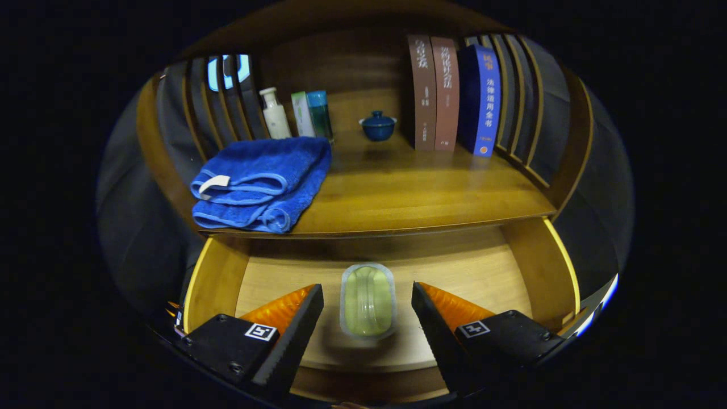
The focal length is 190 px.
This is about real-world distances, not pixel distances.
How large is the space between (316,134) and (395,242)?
0.283m

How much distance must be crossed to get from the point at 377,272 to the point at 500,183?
9.28 inches

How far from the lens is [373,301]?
22.1 centimetres

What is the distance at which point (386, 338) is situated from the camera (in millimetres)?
188

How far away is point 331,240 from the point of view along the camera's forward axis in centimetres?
32.0

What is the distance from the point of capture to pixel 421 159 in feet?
0.934

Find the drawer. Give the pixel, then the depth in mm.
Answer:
(500,267), 240 mm

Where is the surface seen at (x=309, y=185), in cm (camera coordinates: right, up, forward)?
(-7.1, 3.8, 22.0)

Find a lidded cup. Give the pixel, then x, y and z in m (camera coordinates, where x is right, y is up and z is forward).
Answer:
(377, 126), at (0.019, 0.179, 0.305)

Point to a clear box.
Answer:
[368, 300]

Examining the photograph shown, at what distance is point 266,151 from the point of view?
0.220 meters

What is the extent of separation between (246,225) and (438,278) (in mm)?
268

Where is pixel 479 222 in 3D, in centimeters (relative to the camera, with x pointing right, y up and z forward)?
(11.7, -1.3, 17.0)

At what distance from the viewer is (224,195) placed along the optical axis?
17.6 centimetres

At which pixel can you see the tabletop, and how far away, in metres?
(409, 193), 0.218 metres

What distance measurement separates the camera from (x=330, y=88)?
339mm

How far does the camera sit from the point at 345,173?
269 millimetres

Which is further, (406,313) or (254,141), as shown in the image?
(254,141)

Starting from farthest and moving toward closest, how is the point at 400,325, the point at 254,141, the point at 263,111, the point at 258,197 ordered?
1. the point at 263,111
2. the point at 254,141
3. the point at 400,325
4. the point at 258,197

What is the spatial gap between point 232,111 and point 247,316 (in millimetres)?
395

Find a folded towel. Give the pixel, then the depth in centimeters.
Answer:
[260, 182], 18.0 centimeters

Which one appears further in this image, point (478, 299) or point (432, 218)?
point (478, 299)
